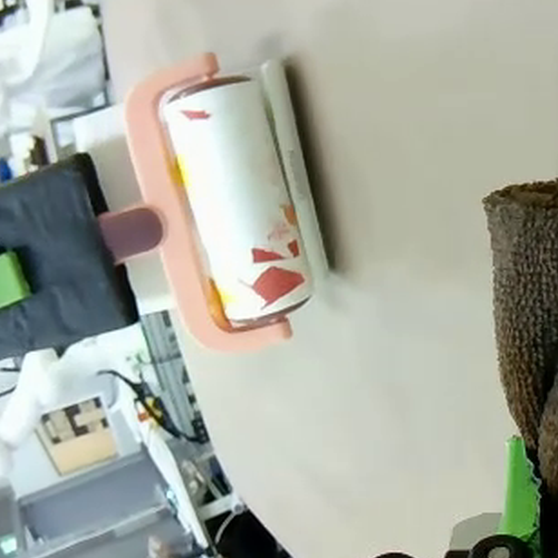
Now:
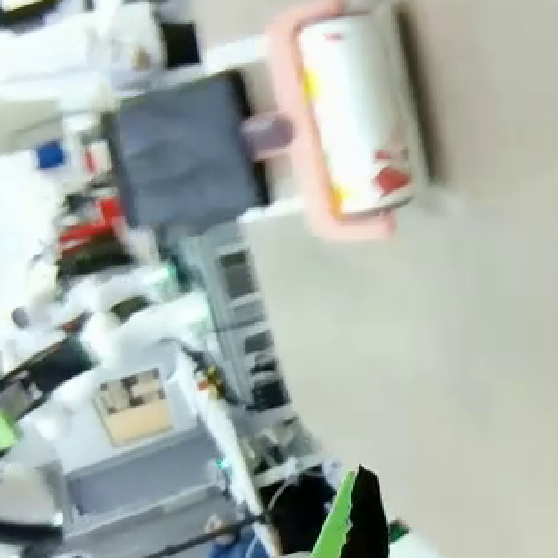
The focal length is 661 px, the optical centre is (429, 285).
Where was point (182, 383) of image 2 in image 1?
[124, 411]
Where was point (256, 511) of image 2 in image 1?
[203, 544]
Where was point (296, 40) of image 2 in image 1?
[157, 115]
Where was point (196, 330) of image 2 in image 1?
[133, 361]
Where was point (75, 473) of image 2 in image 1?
[26, 498]
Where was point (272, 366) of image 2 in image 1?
hidden
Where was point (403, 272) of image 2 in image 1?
[310, 360]
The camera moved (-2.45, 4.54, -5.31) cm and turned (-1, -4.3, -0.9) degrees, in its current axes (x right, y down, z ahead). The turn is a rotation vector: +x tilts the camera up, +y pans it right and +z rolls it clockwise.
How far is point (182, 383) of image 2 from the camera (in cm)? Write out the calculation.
Match in image 1: (124, 411)
Lens distortion: too large to triangulate
Depth ~ 269.7 cm
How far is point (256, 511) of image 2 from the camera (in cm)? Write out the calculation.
Match in image 1: (203, 544)
Lens distortion: too large to triangulate
Depth ~ 219.1 cm
